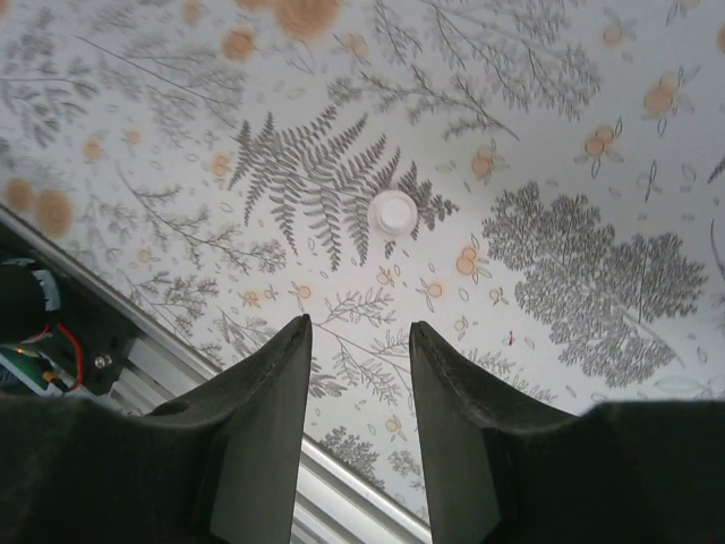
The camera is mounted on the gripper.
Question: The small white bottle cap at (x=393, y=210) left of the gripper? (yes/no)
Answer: No.

